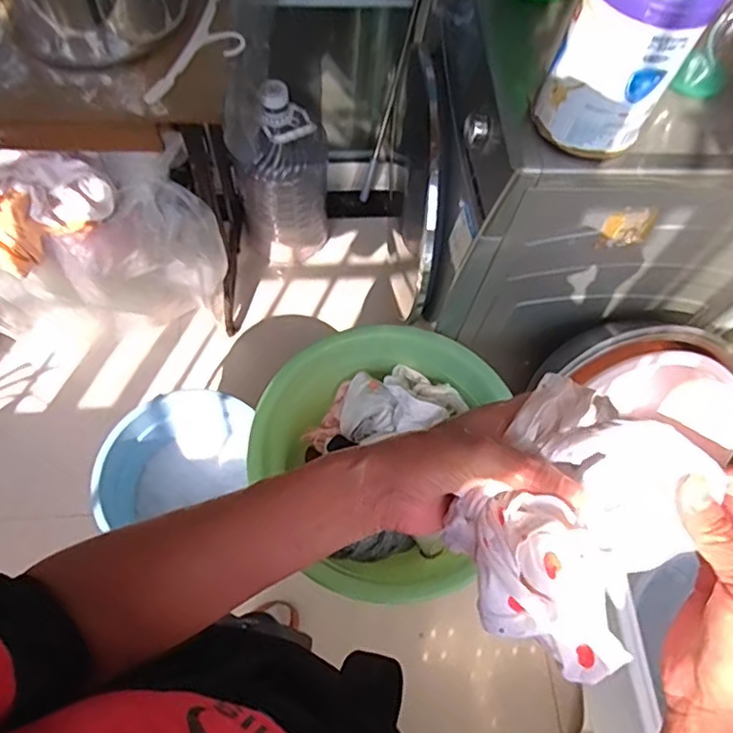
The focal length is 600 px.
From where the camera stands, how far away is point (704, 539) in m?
0.29

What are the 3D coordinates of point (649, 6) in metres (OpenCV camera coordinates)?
(0.263, -0.336, 0.557)

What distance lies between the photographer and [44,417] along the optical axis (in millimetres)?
1462

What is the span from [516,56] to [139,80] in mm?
557

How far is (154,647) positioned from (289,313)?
4.227ft

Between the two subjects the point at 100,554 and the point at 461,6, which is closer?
the point at 100,554

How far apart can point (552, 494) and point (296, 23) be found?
1.73 m

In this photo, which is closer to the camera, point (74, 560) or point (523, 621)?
point (523, 621)

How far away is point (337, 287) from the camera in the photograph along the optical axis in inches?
65.04

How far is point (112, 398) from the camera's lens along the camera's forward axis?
1.49m

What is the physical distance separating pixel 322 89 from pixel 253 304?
0.72m

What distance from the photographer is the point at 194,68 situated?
2.881ft

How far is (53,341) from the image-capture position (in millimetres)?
1500

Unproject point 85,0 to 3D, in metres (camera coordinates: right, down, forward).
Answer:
(-0.428, -0.557, 0.881)

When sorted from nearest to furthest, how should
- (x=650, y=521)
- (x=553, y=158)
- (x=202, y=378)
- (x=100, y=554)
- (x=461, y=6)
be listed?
(x=650, y=521) < (x=100, y=554) < (x=553, y=158) < (x=461, y=6) < (x=202, y=378)

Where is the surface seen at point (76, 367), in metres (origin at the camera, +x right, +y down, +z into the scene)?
(-0.738, 0.002, 1.494)

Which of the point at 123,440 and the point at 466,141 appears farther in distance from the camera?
the point at 123,440

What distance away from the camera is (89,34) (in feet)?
2.93

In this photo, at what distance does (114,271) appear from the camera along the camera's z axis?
1178 mm

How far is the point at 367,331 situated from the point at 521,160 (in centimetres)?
45.3

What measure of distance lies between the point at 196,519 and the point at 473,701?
1.13m

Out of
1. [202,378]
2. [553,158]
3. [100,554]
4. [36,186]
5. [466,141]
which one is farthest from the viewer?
[202,378]

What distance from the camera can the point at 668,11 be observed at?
1.822 ft
